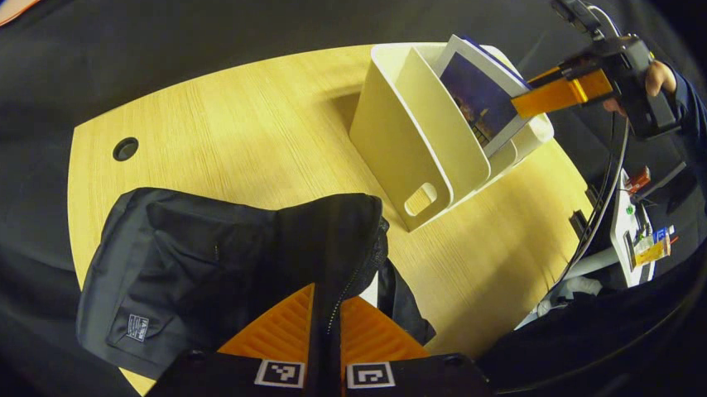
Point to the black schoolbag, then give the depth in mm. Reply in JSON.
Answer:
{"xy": [193, 273], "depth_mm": 276}

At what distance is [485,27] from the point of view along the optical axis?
571 mm

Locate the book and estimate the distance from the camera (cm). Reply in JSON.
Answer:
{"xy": [478, 101], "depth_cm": 33.3}

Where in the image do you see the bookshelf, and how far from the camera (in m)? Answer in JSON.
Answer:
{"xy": [408, 141], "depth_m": 0.315}

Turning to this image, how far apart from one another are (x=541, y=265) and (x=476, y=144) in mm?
360

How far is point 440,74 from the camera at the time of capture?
0.355 m

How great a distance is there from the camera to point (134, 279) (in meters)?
0.238

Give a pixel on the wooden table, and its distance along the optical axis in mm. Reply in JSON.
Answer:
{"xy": [259, 124], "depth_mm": 441}

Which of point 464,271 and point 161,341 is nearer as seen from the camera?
point 161,341

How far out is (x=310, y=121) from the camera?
46.7cm

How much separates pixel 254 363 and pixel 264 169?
37.6cm

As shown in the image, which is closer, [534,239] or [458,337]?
[458,337]

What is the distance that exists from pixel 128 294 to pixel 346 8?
68.6 cm

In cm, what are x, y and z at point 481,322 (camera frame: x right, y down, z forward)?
(22.3, 23.7, 36.8)

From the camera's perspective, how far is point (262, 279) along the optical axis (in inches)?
11.56

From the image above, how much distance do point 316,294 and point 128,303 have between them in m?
0.293

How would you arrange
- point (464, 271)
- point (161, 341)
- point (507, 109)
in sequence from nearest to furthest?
point (161, 341), point (507, 109), point (464, 271)

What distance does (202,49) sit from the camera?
367mm

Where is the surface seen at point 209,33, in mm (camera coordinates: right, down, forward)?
(-252, -341, 338)

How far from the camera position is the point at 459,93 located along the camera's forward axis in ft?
1.153

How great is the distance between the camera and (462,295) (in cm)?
38.3

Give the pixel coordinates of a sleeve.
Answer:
(694, 107)
